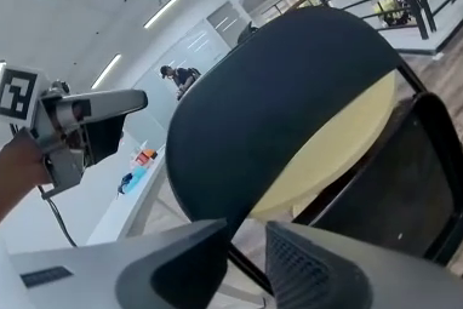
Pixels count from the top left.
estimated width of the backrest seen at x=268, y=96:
17.5 centimeters
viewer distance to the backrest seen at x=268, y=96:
26.5 centimeters
